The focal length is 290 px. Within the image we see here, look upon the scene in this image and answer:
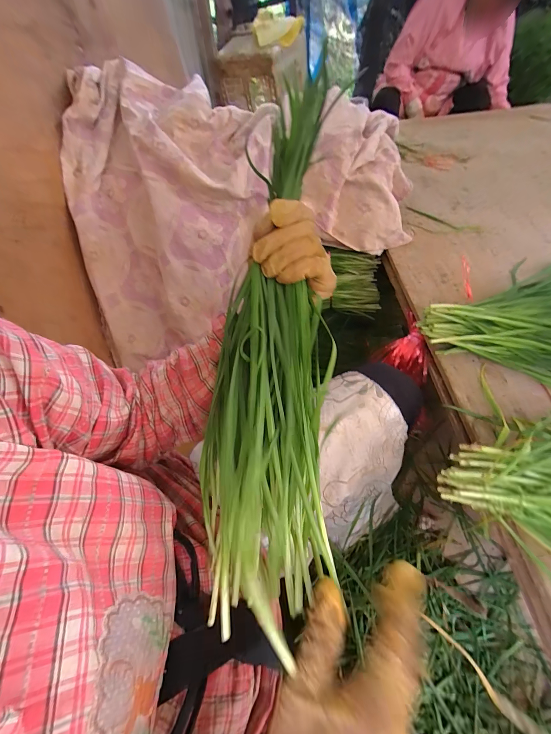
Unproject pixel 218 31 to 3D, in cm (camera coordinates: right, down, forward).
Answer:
(-34.3, -201.1, 175.7)

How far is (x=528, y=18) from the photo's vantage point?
1422 millimetres

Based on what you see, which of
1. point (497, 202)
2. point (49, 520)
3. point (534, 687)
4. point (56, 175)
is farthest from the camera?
point (497, 202)

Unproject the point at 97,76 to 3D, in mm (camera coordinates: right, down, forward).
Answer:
(-383, -626, 632)

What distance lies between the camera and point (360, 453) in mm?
380

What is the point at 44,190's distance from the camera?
0.573 m

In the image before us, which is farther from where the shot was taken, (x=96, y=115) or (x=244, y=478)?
(x=96, y=115)

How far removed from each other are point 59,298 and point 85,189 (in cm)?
24.3

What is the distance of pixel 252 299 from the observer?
256 millimetres

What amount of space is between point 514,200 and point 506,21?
108.2 centimetres

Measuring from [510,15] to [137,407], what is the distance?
1929mm

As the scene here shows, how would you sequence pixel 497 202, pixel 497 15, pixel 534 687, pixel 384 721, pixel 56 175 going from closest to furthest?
pixel 384 721 < pixel 534 687 < pixel 56 175 < pixel 497 202 < pixel 497 15

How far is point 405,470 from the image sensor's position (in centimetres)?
70.8

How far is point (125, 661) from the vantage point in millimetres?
179

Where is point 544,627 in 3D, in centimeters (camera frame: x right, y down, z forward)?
(24.8, 24.1, 27.1)

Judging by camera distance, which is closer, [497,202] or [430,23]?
[497,202]

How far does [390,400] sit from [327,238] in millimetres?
393

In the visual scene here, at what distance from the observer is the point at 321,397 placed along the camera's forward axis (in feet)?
0.865

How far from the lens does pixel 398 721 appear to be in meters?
0.160

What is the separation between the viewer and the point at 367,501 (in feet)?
1.691

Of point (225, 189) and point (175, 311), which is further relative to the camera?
point (175, 311)

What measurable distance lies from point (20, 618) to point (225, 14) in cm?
255.0

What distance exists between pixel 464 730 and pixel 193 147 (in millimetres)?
1125
